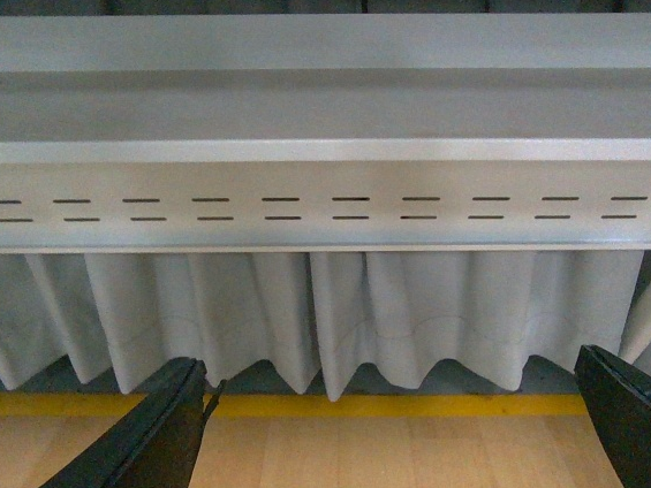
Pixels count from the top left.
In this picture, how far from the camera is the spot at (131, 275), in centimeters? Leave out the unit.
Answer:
71.2
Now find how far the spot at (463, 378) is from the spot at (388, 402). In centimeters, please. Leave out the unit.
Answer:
14.5
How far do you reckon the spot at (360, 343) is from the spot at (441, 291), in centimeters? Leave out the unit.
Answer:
16.1
